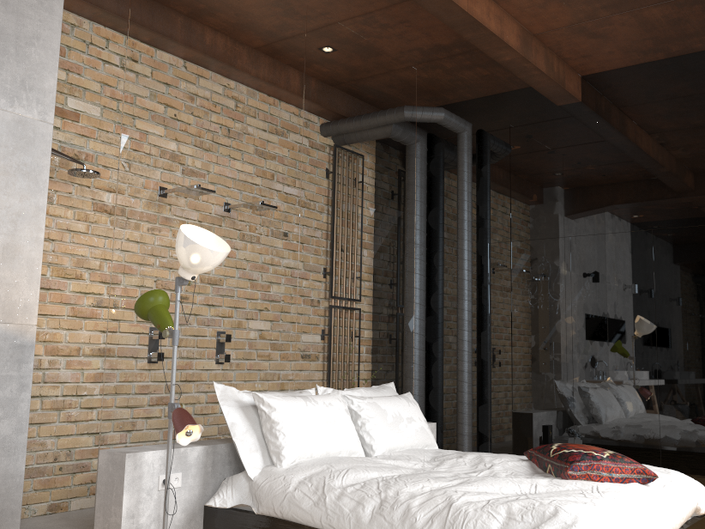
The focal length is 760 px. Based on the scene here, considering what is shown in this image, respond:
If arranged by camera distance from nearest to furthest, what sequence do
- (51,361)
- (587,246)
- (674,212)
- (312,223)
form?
1. (51,361)
2. (312,223)
3. (674,212)
4. (587,246)

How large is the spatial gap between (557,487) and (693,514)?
896mm

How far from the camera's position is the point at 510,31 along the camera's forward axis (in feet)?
17.3

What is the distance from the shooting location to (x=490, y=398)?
6.54 m

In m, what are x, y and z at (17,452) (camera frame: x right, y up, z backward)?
(-1.76, -0.99, -4.04)

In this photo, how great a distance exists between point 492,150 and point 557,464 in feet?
11.8

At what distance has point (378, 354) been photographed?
5.62 meters

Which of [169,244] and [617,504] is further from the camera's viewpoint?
[169,244]

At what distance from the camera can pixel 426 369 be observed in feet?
22.8

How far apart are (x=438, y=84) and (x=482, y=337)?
2245 millimetres

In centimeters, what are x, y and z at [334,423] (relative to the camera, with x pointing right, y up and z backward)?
(-10, -87, -420)

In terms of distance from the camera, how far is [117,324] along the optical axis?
383 centimetres

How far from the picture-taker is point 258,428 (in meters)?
4.00

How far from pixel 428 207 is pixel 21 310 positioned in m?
4.00

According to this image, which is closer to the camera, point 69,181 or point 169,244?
point 169,244

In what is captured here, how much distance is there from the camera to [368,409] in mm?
4598

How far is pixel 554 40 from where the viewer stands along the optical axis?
5.68 meters

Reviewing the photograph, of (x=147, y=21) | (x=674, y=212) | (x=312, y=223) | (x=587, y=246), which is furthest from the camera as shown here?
(x=587, y=246)

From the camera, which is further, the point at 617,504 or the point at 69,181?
the point at 69,181

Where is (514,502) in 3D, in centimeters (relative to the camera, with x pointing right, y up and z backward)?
(65, -96, -307)

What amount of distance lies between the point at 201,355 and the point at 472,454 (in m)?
1.64

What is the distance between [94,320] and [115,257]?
1260 millimetres

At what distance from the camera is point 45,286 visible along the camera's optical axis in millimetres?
4678
